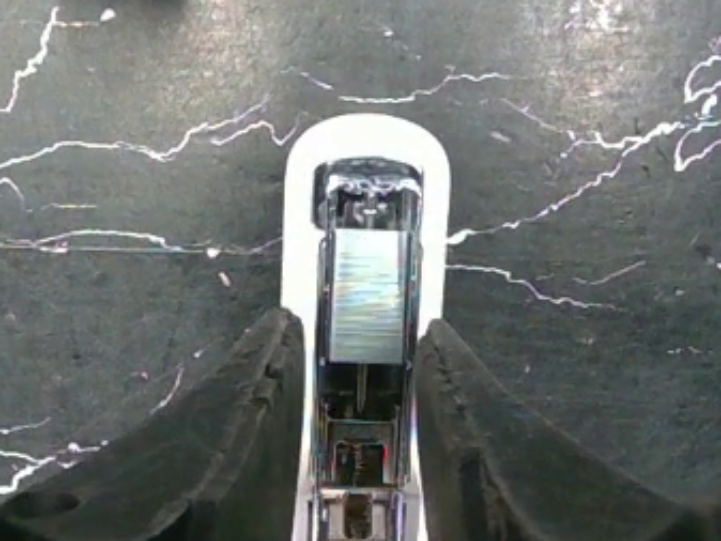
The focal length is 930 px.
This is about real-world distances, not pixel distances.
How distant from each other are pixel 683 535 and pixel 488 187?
0.14m

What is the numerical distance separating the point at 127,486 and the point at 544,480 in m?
0.04

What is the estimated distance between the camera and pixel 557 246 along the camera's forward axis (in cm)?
17.8

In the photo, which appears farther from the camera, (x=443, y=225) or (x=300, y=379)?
(x=443, y=225)

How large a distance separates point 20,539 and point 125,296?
0.14 m

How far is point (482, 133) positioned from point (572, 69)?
0.02 meters

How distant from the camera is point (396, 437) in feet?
0.50

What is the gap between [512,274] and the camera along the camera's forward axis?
17.9cm

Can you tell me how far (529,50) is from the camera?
0.17 metres

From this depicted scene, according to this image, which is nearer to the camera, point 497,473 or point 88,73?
point 497,473

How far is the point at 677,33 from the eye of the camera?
17.1 centimetres

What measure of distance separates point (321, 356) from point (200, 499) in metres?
0.08

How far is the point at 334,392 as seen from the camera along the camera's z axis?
0.15 m

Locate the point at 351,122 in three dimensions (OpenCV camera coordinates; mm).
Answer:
(-2, -28, 171)

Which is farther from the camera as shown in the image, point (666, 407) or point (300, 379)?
point (666, 407)

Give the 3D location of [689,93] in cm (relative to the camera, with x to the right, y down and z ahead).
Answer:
(6.3, -3.4, 17.3)

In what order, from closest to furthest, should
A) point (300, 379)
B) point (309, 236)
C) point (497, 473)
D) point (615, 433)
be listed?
point (497, 473) → point (300, 379) → point (309, 236) → point (615, 433)

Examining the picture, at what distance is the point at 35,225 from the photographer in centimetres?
17.4

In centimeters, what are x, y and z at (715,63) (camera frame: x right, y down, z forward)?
(6.7, -3.9, 17.2)

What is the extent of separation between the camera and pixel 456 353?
12.2 cm

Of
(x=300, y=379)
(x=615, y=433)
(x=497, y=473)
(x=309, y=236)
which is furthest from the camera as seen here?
(x=615, y=433)

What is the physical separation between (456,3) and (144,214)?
7.0 cm

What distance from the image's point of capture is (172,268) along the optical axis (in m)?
0.18
